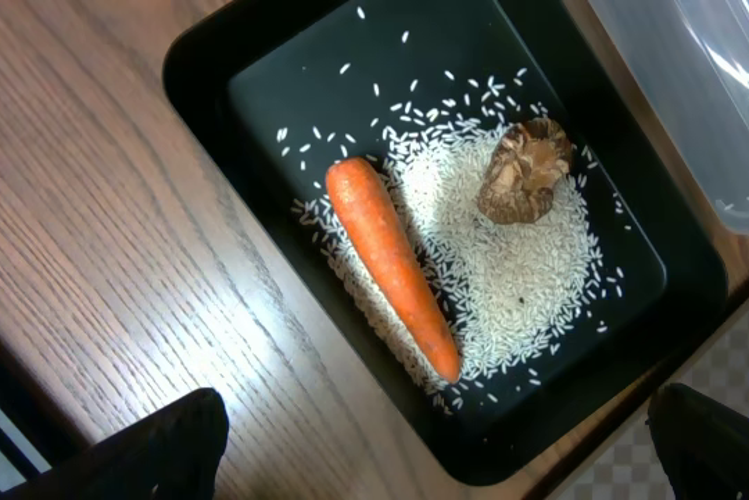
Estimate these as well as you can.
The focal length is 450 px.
* **remaining stroke from fingertips to the black tray at pixel (272, 70) (cm):** 19.3
* **wrist frame vert delta from the tool axis to the black tray at pixel (272, 70) (cm; use signs: + is down):** -5.3
* **the black tray at pixel (272, 70) left/right of gripper:** left
